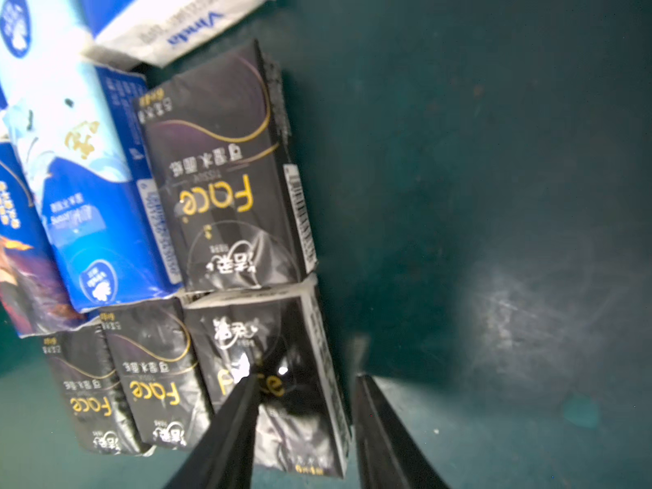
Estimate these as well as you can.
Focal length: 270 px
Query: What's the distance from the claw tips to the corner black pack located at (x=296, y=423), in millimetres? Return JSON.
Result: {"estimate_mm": 7}
